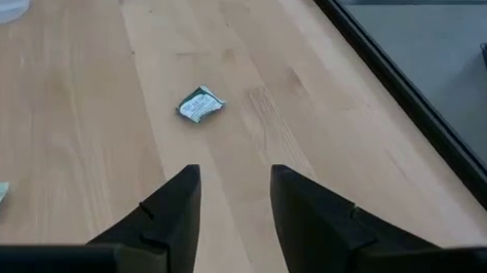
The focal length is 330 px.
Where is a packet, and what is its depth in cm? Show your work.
Position in the image: (200, 106)
Endpoints: (190, 94), (207, 115)
Size in pixels = sqrt((207 - 190)^2 + (115 - 94)^2) = 27 px
Physical size: about 2.9 cm
Distance = focal length * physical size / size in pixels = 330 * 2.9 / 27 = 35.4 cm
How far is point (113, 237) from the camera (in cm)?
6.1
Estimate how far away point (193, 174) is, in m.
0.10
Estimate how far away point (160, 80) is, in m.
0.36
